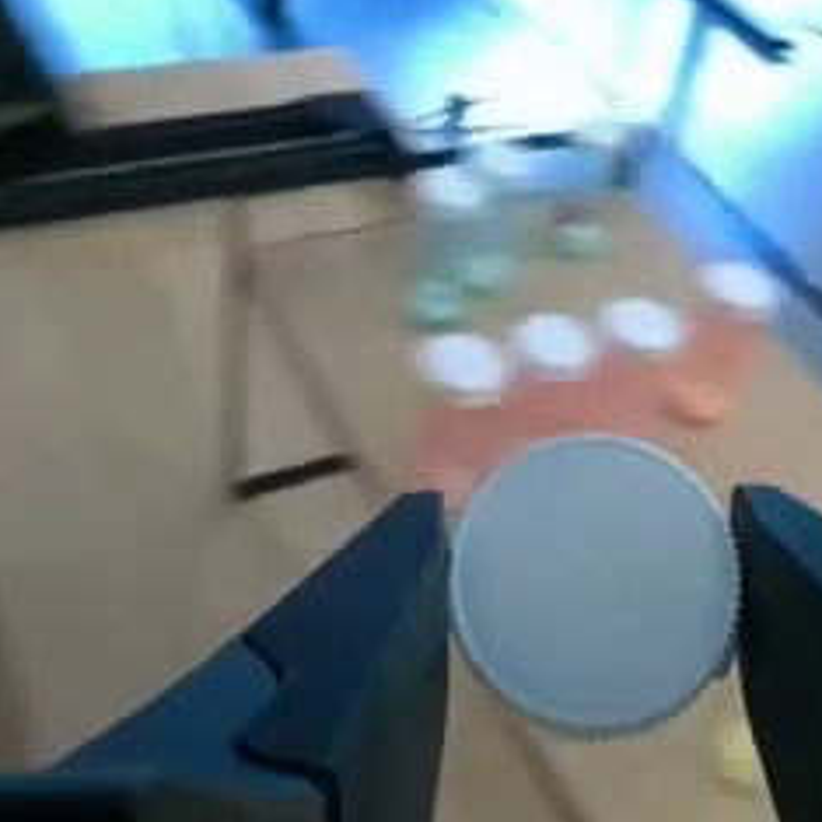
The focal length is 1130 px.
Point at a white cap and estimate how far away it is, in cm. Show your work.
Pixel: (638, 323)
Edges: (599, 313), (679, 340)
Span in pixels = √((679 - 599)² + (340 - 313)²) = 84 px
Physical span ≈ 2.8 cm
Depth = focal length · physical span / span in pixels = 1130 · 2.8 / 84 = 37.7 cm
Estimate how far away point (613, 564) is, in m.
0.097
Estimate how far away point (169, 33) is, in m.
2.722
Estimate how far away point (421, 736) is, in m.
0.086
